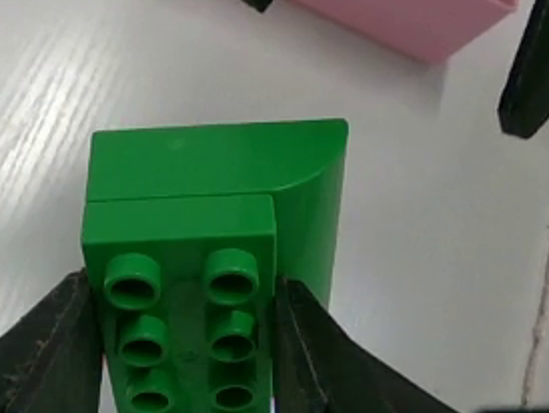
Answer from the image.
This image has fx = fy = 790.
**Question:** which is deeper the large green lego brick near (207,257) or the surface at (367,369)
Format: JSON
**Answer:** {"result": "large green lego brick near (207,257)"}

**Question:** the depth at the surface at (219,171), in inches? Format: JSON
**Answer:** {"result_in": 5.3}

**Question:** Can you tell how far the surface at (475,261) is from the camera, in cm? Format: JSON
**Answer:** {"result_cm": 44.9}

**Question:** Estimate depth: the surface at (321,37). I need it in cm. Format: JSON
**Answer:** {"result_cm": 44.9}

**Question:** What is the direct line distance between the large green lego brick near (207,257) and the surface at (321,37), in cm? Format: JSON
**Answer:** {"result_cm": 34.0}

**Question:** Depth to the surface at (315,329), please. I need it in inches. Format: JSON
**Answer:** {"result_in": 4.5}

